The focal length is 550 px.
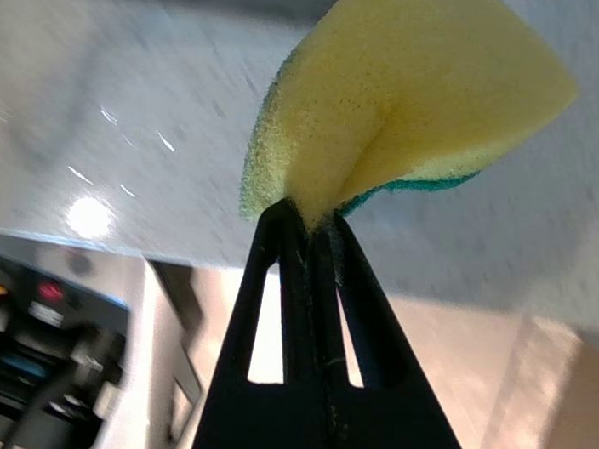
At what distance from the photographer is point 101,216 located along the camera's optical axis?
0.746 feet

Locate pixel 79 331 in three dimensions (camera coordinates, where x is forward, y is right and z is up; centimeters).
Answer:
(101.6, -42.2, -20.4)

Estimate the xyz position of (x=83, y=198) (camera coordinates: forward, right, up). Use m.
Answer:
(0.225, -0.091, 0.011)

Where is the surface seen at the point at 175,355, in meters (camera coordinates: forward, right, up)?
(1.083, -0.250, -0.262)

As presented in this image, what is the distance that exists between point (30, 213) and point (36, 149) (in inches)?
1.10

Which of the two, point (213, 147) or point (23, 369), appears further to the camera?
point (23, 369)

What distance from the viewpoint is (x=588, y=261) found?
0.757 ft

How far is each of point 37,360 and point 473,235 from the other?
0.968 metres

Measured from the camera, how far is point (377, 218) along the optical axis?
0.723ft

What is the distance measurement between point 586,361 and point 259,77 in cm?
109.5

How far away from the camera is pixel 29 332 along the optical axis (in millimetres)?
984

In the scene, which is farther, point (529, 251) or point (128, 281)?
point (128, 281)

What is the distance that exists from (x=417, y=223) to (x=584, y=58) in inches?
3.36

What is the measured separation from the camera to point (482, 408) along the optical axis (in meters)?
1.145

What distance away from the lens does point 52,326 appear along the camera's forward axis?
99.9 cm

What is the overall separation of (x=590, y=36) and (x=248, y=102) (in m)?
0.129

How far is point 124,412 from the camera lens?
3.264 feet

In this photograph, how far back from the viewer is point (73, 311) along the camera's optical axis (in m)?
1.012

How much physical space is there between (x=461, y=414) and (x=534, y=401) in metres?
0.148

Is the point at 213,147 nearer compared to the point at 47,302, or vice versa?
the point at 213,147

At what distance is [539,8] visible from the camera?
0.684ft
